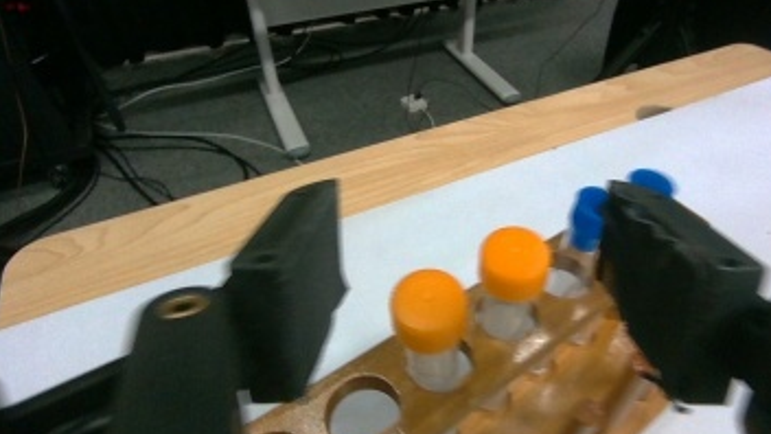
How far back from the lens is the orange cap @ (428, 297)? (in m) Roughly is fine. -> 0.13 m
Give me the width of the orange-capped tube @ (515, 259), please. (in m) Roughly is fine. -> 0.02 m
Looking at the picture, what's the actual width of the orange cap @ (428, 297)? (in m) Roughly is fine. -> 0.02 m
The orange-capped tube @ (515, 259) is how far from the camera? (in m) Roughly is fine. -> 0.14 m
Now find how far the orange-capped tube @ (515, 259) is from the orange cap @ (428, 297). (in m) Roughly is fine. -> 0.03 m
